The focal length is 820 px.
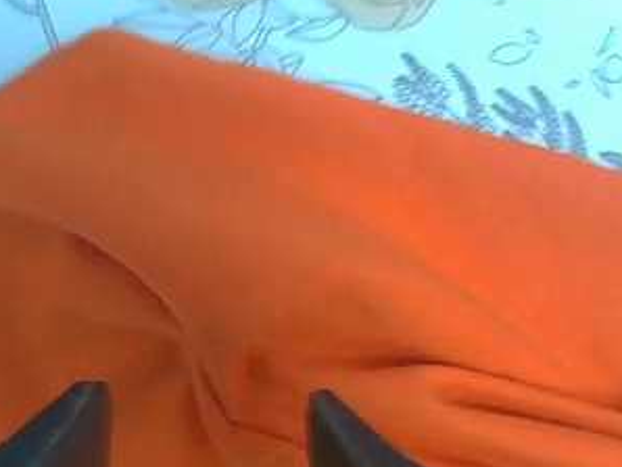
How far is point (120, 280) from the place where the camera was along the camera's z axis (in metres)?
0.168

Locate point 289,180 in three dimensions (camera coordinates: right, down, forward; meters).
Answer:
(-0.005, -0.011, 0.181)

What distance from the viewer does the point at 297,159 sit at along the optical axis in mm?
184

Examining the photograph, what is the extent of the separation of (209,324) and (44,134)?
52 mm

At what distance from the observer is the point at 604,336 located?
18.9 centimetres

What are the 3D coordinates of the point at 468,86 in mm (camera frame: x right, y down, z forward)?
(35, -33, 194)

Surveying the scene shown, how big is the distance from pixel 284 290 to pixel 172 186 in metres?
0.032

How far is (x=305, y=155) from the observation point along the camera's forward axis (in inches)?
7.28

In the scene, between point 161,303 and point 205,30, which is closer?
point 161,303

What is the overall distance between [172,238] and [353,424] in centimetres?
6.2

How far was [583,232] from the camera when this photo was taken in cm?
18.7

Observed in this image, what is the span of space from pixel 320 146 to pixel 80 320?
2.57 inches

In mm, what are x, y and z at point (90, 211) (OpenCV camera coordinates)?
(-45, -4, 163)

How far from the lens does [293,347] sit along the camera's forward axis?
0.572ft

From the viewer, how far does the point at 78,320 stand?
169 millimetres

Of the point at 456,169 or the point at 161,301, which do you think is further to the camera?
the point at 456,169

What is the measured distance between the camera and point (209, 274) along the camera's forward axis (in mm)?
167

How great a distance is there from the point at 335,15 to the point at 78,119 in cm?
6.4

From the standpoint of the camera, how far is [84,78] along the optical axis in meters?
0.174

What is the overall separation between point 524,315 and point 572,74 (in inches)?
2.19
